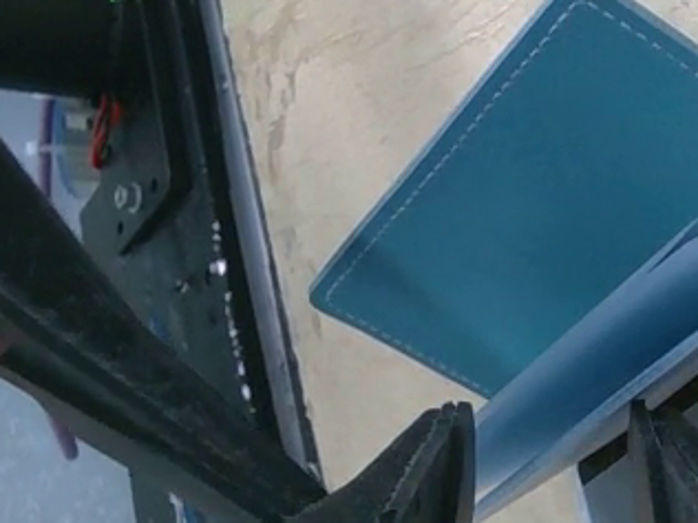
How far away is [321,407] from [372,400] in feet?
0.105

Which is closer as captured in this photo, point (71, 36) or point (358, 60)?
point (358, 60)

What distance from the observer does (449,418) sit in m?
0.133

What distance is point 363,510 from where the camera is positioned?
0.098m

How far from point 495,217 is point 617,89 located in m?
0.035

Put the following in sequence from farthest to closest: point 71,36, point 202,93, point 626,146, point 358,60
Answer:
point 71,36 > point 202,93 > point 358,60 > point 626,146

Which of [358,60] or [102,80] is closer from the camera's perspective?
[358,60]

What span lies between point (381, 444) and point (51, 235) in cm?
19.0

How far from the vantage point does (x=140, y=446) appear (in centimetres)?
13.9

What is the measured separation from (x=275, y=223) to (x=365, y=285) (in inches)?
7.07

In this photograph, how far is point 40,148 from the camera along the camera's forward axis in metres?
0.557

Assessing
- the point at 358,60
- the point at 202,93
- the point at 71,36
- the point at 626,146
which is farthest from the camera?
the point at 71,36

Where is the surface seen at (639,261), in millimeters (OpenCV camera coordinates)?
(53, 0, 169)

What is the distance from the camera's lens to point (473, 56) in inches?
10.61

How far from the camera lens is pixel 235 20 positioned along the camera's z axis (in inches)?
15.79

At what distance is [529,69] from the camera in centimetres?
15.4

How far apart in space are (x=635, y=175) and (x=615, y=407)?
40mm

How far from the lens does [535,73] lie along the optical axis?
0.154m

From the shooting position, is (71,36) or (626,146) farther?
(71,36)

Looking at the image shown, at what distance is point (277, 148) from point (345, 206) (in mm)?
54

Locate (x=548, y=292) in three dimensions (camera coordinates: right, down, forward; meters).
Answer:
(0.038, 0.006, 0.180)

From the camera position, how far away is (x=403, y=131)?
299mm

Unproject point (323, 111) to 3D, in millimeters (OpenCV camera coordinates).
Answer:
(-7, -52, 341)
